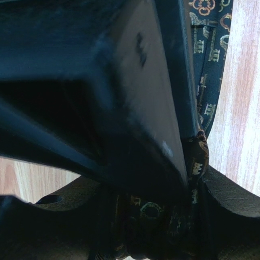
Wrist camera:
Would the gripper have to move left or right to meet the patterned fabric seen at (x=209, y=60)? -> right
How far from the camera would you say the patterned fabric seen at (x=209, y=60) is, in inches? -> 5 in
